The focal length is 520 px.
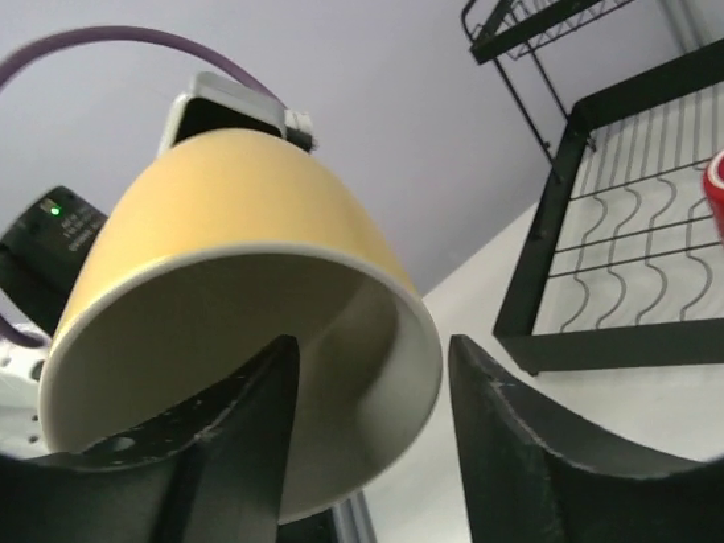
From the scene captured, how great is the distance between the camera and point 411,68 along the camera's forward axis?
0.661 metres

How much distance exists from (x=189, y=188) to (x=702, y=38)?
32.88 inches

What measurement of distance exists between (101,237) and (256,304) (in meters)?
0.058

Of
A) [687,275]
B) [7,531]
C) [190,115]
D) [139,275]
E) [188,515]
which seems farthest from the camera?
[687,275]

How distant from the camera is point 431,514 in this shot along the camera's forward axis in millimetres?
461

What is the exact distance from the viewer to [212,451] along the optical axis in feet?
0.240

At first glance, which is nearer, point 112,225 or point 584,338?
point 112,225

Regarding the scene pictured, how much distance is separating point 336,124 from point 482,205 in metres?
0.243

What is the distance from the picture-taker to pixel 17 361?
1.138 feet

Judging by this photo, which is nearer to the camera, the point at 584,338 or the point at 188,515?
the point at 188,515

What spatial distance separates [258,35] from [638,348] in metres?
0.526

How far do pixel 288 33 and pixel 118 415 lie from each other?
0.581 metres

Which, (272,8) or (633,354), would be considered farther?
(272,8)

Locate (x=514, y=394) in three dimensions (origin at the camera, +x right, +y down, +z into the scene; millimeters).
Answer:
(29, 24, 98)

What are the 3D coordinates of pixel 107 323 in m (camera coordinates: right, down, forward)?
(-0.066, 0.013, 0.136)

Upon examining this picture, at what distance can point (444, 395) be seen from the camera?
55.7 centimetres

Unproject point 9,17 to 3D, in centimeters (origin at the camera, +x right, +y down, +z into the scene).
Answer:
(-37.8, -27.3, 57.1)

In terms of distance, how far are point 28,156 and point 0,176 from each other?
1.64 inches

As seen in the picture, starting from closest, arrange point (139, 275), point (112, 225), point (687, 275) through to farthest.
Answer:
point (139, 275), point (112, 225), point (687, 275)

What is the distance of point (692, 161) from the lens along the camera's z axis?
0.519 meters

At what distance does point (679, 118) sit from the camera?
1.925ft

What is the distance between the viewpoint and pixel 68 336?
0.098 metres

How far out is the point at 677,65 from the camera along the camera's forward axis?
23.20 inches
